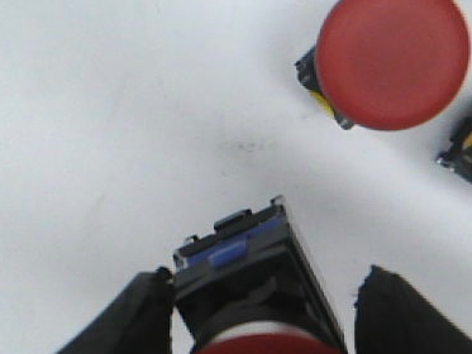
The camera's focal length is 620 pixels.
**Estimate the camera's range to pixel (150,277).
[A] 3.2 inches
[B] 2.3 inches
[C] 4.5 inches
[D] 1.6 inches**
[C]

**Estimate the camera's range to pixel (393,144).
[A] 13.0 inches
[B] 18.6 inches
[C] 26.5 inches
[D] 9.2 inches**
[D]

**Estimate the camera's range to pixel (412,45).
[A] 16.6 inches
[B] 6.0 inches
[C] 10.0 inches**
[B]

